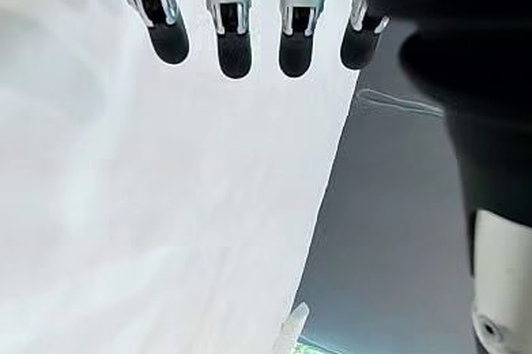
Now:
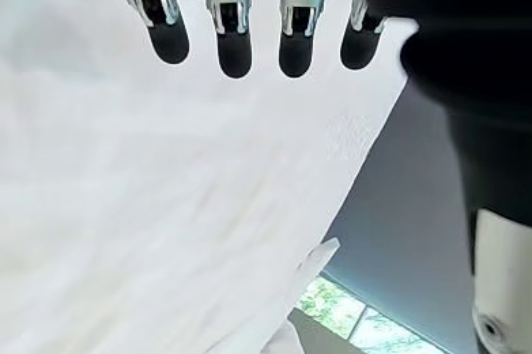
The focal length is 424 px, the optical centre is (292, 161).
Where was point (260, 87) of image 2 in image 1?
[180, 223]
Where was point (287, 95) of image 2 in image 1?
[217, 211]
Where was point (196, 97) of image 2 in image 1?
[90, 281]
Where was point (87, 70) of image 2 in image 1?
out of view
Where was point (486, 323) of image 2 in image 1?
on the gripper
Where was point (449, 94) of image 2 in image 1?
on the gripper
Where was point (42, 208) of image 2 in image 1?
out of view
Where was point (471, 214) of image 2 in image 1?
on the gripper
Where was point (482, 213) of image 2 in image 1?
on the gripper
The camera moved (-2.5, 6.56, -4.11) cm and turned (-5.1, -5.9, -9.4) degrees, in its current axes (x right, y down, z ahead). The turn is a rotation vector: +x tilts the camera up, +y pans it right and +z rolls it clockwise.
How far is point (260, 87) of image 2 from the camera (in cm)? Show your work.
Match in image 1: (180, 223)
Lens distortion: small
With the camera's turn undone = (180, 223) rotated by (5.1, 5.9, 9.4) degrees = (221, 169)
Shift in y = 169 − 87 = 82 px
Pixels from centre = 169 − 161 = 8 px
Depth = (focal length × move down − pixels from centre × move ahead) / shift = (424 × 6.56 − 8 × (-4.11)) / 82 = (2781.44 − (-32.88)) / 82 = 2814.32 / 82 = 34.3 cm
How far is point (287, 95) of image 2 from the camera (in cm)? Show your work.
Match in image 1: (217, 211)
Lens distortion: small
With the camera's turn undone = (217, 211) rotated by (5.1, 5.9, 9.4) degrees = (258, 164)
Shift in y = 164 − 95 = 69 px
Pixels from centre = 164 − 161 = 3 px
Depth = (focal length × move down − pixels from centre × move ahead) / shift = (424 × 6.56 − 3 × (-4.11)) / 69 = (2781.44 − (-12.33)) / 69 = 2793.77 / 69 = 40.5 cm
